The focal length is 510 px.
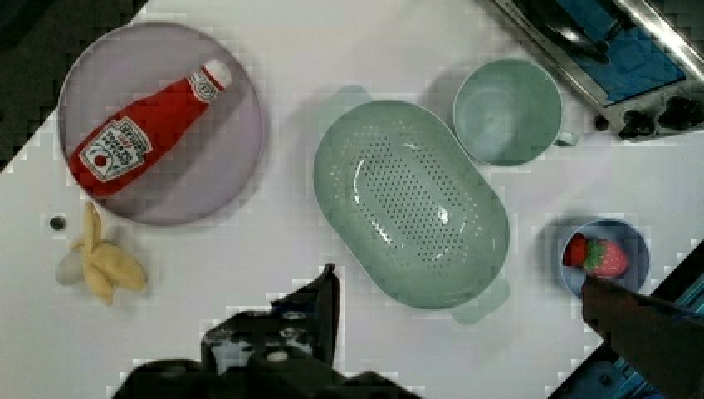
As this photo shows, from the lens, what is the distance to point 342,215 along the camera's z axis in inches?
21.61

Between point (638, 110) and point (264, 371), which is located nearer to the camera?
point (264, 371)

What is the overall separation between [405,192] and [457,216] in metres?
0.061

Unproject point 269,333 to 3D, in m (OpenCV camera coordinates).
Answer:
(-0.019, 0.030, 0.111)

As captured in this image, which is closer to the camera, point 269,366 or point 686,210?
point 269,366

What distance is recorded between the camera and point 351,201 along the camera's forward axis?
0.547m

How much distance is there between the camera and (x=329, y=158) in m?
0.545

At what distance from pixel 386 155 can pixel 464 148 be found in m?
0.093

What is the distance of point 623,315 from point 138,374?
0.129 meters

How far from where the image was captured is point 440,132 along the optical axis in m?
0.546

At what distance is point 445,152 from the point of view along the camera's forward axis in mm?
545

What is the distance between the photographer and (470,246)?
54.5 cm

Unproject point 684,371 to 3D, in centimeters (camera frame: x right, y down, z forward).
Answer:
(7.7, 4.2, 12.2)

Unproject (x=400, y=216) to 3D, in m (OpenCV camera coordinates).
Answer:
(0.044, 0.024, 0.546)

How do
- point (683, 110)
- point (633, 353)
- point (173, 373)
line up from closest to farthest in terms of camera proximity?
point (173, 373) < point (633, 353) < point (683, 110)

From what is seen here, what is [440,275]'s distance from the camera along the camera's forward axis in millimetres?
545

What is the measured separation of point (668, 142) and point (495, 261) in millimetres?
270

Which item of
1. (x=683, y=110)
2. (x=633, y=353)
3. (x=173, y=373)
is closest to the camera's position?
(x=173, y=373)

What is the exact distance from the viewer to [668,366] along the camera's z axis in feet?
0.420

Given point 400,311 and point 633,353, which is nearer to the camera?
point 633,353

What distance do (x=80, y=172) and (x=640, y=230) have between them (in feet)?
2.037

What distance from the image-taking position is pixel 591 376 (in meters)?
0.605

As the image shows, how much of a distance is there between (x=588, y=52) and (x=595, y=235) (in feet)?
0.692
